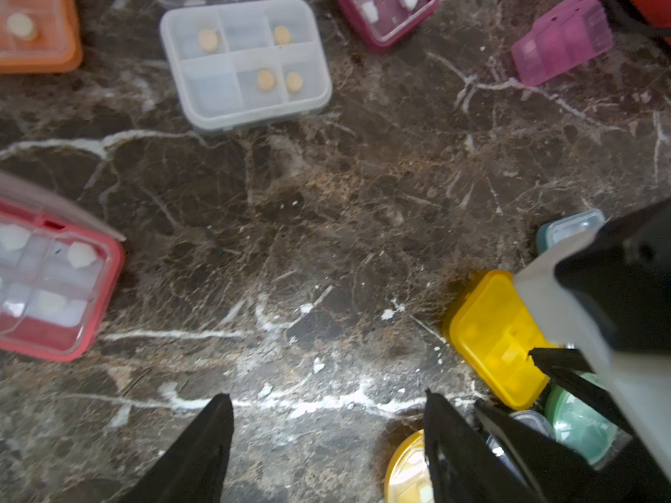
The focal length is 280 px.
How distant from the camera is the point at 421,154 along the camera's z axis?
225mm

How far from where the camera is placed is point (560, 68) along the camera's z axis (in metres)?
0.240

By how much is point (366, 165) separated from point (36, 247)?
0.207m

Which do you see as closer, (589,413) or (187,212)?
(187,212)

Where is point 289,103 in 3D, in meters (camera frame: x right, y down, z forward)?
(-0.030, -0.089, 0.181)

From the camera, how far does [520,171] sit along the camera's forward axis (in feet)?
0.831

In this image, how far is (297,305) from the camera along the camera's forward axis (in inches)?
7.78

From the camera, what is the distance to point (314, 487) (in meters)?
0.202

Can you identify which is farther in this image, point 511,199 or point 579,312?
point 511,199

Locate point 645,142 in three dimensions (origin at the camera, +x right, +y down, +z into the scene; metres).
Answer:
(0.316, -0.104, 0.298)

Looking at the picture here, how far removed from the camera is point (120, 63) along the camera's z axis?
0.166 metres

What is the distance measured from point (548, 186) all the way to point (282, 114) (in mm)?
243

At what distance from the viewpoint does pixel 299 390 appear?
198 millimetres

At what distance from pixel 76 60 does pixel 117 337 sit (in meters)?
0.148

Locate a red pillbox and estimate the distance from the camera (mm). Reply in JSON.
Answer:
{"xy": [16, 278], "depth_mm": 148}

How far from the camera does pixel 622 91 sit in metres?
0.289

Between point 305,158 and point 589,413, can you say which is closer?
point 305,158

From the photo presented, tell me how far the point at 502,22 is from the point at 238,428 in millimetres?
366
